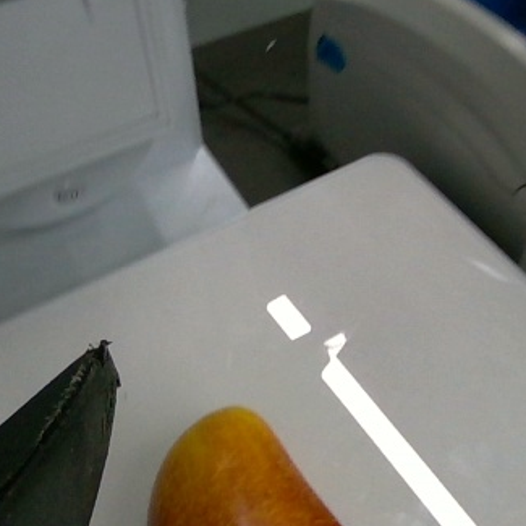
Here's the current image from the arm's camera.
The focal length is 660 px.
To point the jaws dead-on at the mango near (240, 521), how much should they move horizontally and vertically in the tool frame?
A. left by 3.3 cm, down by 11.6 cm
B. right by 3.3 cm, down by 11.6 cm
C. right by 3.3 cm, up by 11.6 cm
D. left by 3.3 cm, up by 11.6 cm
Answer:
A
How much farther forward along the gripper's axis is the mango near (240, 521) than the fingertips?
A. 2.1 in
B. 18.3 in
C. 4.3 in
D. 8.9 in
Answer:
A
